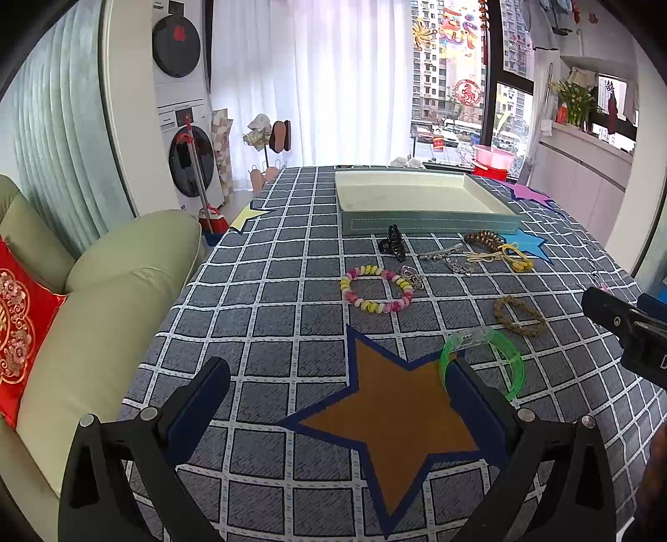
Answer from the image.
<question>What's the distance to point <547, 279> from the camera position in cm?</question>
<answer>around 25.7 cm</answer>
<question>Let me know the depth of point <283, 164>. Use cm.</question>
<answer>around 190.5 cm</answer>
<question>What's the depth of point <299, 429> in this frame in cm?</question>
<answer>around 15.2 cm</answer>
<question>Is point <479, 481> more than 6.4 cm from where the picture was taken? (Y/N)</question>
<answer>Y</answer>
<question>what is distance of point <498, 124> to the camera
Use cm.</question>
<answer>around 160.2 cm</answer>
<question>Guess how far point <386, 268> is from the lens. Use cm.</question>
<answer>around 28.0 cm</answer>
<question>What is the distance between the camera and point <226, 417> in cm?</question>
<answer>around 15.5 cm</answer>
